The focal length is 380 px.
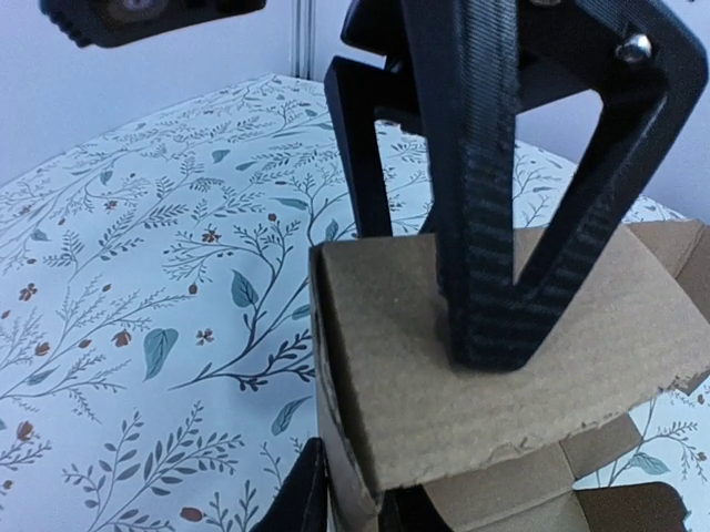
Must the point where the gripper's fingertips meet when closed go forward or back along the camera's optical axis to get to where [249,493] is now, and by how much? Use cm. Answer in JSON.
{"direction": "forward", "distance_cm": 3.7}

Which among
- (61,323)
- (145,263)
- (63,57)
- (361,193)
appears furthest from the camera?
(63,57)

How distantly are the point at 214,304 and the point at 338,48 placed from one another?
545mm

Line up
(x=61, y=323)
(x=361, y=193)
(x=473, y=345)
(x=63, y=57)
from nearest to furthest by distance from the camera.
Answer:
(x=473, y=345)
(x=361, y=193)
(x=61, y=323)
(x=63, y=57)

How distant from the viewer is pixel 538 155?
0.405m

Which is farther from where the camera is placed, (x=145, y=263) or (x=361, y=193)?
(x=145, y=263)

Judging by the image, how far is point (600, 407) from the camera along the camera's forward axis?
5.8 cm

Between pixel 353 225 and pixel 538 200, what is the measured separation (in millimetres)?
185

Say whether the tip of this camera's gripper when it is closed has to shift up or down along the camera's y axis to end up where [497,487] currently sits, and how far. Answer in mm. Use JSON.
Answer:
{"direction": "down", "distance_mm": 45}

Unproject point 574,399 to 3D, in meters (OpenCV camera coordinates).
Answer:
(0.041, 0.026, 0.059)

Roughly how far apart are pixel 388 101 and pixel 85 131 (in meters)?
0.447

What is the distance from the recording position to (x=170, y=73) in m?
0.439

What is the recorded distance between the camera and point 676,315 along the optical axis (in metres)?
0.070

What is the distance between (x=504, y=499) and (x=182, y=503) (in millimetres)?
134

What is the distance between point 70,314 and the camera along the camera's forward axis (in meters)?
0.187

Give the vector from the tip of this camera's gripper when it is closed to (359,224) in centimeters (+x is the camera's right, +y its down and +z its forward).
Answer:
(0.2, -6.3, 1.8)

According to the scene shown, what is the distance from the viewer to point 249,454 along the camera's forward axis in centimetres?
14.3

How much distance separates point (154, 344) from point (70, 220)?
173 millimetres

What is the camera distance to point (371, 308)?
71 millimetres

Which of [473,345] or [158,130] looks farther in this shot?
[158,130]

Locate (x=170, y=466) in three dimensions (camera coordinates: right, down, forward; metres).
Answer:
(-0.078, 0.088, 0.133)

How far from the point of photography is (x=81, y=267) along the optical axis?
218 mm

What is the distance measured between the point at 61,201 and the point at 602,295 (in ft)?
1.285

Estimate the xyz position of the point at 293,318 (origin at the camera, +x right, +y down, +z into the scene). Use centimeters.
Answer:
(-3.2, 3.2, 20.2)

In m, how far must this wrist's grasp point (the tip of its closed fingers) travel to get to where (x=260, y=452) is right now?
0.071

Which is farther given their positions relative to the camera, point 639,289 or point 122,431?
point 122,431

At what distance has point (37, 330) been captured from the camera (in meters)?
0.174
